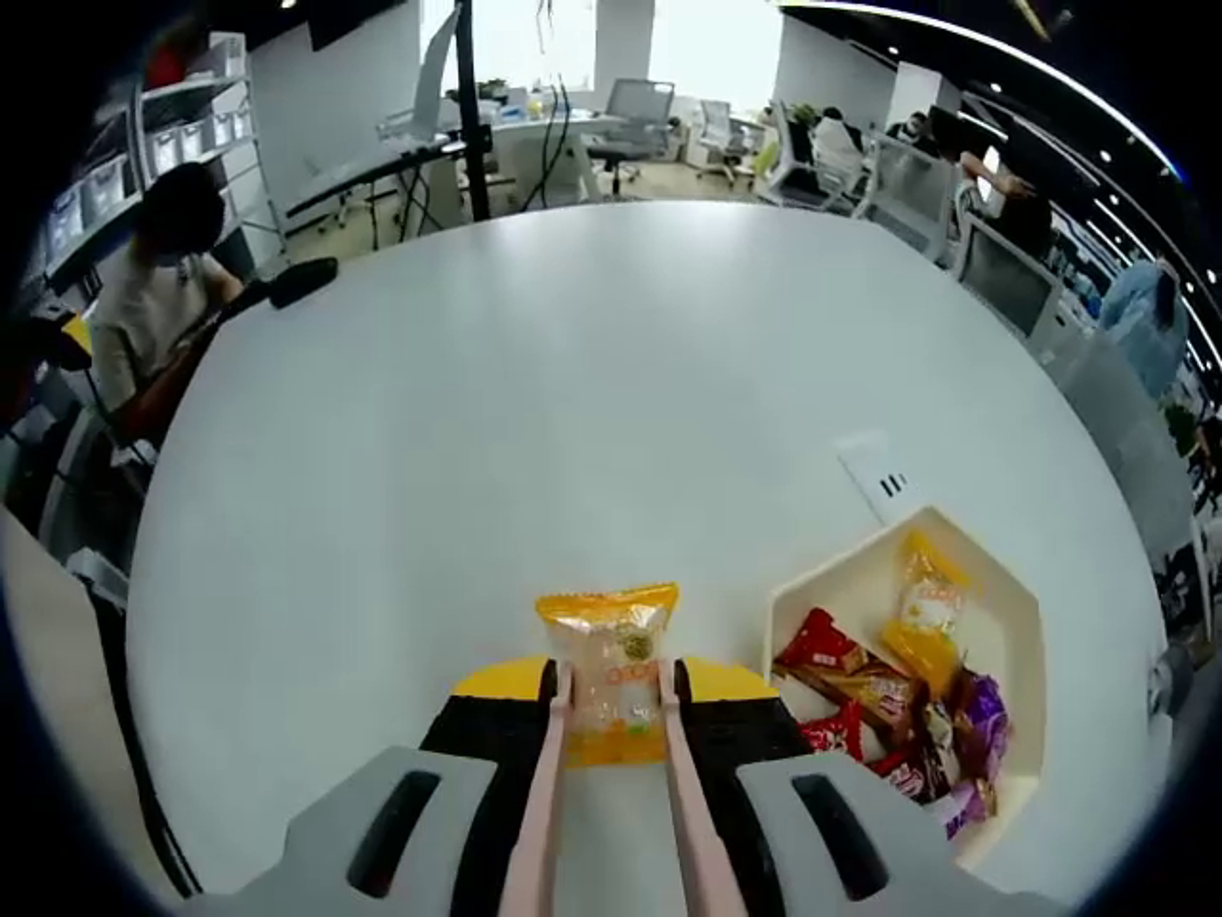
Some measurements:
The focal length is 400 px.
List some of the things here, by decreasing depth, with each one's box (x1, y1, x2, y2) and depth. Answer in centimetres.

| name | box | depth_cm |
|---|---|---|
| gray office chair | [756, 101, 859, 214] | 154.6 |
| white desk | [493, 111, 622, 204] | 127.1 |
| red candy wrapper | [777, 608, 869, 674] | 14.7 |
| red candy wrapper | [800, 701, 863, 762] | 12.1 |

